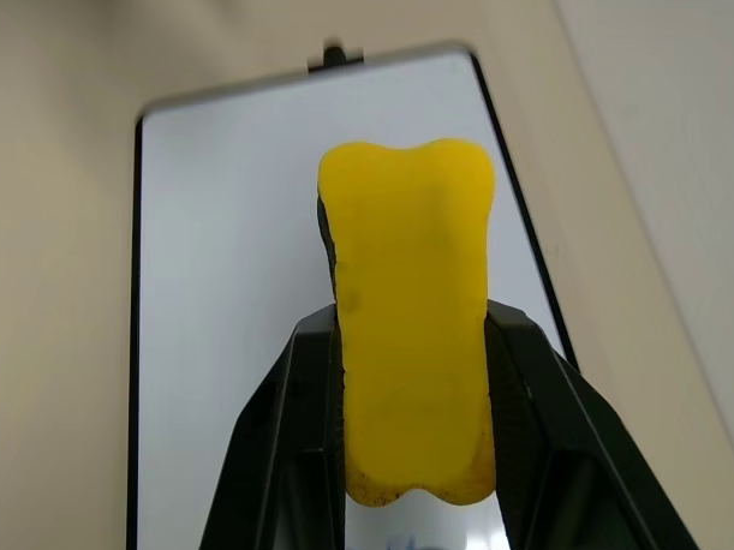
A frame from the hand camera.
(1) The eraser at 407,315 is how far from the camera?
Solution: 8.3 centimetres
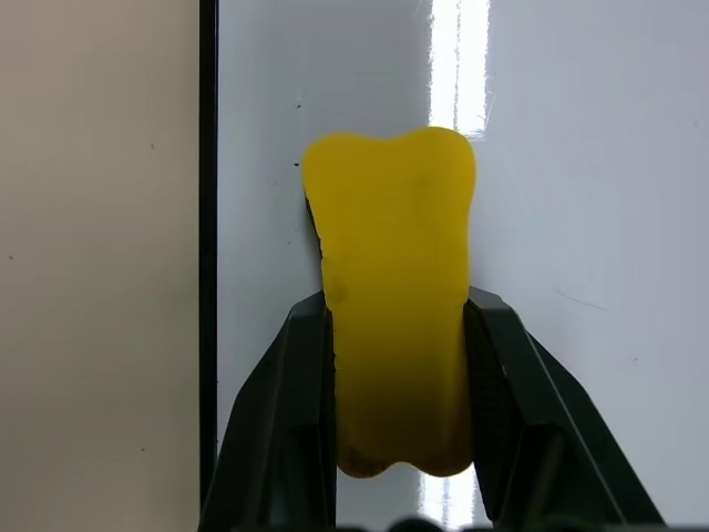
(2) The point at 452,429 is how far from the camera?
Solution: 8.0 centimetres
